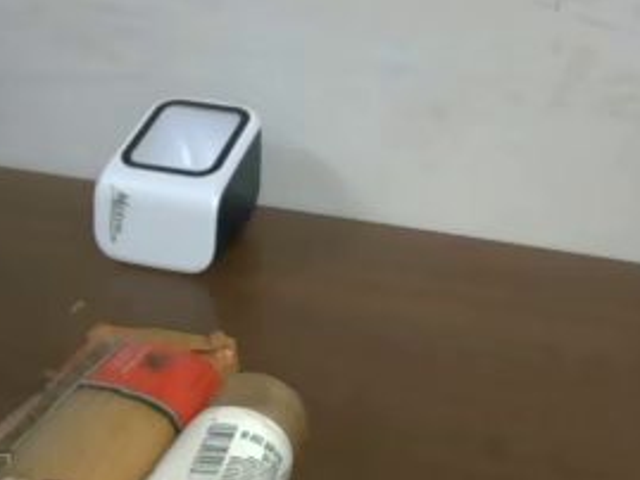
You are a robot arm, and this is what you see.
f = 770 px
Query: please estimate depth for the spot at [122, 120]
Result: Approx. 26.6 inches.
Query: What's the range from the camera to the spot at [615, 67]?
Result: Approx. 21.6 inches.
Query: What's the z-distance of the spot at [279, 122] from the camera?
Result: Approx. 25.1 inches.
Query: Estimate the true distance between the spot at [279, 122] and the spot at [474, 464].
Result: Approx. 13.9 inches.
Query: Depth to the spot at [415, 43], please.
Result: Approx. 22.9 inches.
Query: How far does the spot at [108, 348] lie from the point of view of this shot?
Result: Approx. 15.6 inches.
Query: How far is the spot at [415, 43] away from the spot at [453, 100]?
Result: Approx. 2.0 inches.
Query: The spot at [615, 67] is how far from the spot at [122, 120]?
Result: Approx. 15.7 inches.
